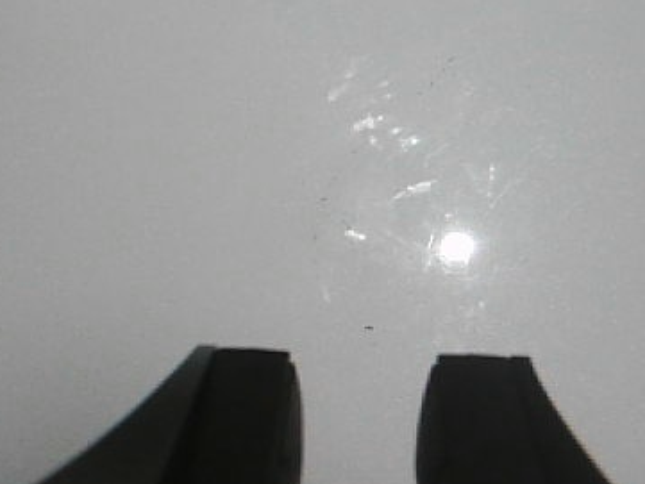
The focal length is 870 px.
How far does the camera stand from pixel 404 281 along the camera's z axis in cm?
37.1

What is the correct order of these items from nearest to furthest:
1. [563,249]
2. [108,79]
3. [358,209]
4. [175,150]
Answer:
[563,249] < [358,209] < [175,150] < [108,79]

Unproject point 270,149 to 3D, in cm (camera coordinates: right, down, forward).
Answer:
(-2.5, -4.5, 42.8)

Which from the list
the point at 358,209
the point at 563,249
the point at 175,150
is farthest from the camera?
the point at 175,150

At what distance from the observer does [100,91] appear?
47.5 centimetres

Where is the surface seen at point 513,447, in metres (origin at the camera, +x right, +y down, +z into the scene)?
(0.021, 0.022, 0.095)

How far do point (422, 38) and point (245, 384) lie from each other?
14.27 inches

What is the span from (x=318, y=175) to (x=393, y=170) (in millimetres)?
36

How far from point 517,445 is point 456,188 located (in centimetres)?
30.1

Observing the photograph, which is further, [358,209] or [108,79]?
[108,79]

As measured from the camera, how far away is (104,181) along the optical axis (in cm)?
44.0

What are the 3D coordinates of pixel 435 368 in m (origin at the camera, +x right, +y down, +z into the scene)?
(0.014, 0.016, 0.112)

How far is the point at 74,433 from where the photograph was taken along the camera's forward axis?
0.37 metres

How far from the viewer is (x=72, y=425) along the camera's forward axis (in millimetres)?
372

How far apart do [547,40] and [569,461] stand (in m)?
0.36

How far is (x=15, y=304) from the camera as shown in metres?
0.41

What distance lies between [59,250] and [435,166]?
0.595 feet

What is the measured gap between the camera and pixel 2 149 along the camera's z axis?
46.7 cm

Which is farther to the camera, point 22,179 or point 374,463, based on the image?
point 22,179

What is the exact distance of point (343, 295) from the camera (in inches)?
14.75

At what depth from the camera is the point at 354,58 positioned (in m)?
0.45

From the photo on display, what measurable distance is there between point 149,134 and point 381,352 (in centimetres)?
17.7

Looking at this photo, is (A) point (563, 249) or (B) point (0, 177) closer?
(A) point (563, 249)
